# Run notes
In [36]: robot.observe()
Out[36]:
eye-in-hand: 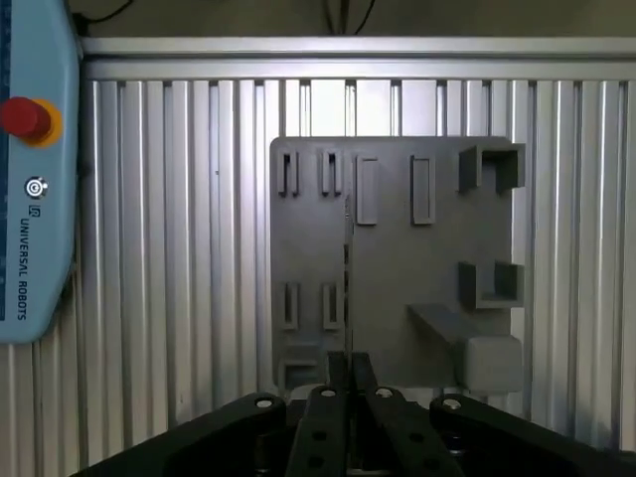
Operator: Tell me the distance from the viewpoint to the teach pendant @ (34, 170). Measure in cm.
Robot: 30.0 cm
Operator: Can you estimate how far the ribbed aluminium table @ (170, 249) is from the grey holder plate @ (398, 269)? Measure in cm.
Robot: 19.9 cm
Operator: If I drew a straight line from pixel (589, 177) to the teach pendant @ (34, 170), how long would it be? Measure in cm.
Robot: 46.1 cm
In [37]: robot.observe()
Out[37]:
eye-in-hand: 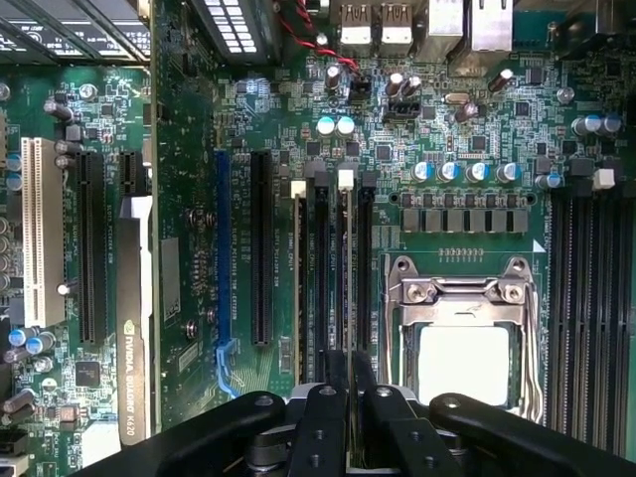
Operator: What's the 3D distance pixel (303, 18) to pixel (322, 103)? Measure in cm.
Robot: 3.7 cm
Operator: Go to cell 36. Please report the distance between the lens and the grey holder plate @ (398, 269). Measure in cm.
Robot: 33.4 cm
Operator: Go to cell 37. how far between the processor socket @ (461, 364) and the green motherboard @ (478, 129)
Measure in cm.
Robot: 11.2 cm
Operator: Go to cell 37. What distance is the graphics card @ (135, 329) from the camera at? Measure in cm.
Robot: 12.0 cm
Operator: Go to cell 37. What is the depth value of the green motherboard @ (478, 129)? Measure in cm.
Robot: 18.7 cm
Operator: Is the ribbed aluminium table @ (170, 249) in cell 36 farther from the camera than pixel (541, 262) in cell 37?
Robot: Yes
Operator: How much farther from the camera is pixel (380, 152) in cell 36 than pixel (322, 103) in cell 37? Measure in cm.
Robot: 14.5 cm
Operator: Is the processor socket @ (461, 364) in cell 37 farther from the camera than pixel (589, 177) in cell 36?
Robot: No
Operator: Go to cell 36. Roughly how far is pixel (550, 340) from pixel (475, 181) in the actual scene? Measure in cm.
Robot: 16.7 cm
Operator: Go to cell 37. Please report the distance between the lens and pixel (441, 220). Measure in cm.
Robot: 18.6 cm
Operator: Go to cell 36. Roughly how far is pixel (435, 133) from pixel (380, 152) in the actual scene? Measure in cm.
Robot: 5.2 cm
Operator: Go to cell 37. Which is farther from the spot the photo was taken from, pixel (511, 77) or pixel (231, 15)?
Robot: Pixel (511, 77)
